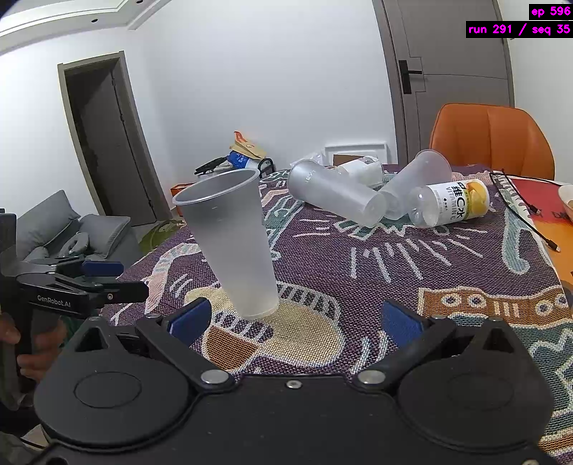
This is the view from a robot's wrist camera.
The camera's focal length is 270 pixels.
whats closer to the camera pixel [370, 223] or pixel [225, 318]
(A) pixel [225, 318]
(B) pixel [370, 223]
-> (A) pixel [225, 318]
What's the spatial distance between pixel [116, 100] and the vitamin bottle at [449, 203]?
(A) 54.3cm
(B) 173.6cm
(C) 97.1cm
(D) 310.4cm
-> (D) 310.4cm
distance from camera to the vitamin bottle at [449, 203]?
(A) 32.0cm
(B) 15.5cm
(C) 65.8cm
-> (A) 32.0cm
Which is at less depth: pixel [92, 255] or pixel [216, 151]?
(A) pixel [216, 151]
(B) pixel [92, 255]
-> (B) pixel [92, 255]
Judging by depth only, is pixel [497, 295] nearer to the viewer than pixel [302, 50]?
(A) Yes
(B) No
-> (A) Yes
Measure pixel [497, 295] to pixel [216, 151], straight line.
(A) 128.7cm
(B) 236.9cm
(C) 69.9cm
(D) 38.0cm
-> (B) 236.9cm
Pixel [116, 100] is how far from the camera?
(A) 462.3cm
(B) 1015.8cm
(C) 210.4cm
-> (C) 210.4cm
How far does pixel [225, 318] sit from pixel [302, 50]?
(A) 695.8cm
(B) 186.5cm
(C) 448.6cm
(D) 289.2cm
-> (B) 186.5cm
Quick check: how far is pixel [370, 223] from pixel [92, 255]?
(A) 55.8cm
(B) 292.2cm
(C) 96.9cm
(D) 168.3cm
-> (D) 168.3cm
